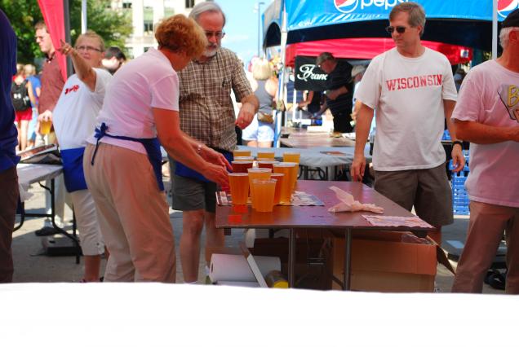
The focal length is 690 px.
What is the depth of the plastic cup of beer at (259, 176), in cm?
309.2
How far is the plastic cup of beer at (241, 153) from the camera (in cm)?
379.7
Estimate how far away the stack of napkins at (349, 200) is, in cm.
308.0
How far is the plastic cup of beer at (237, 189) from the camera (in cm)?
317.0
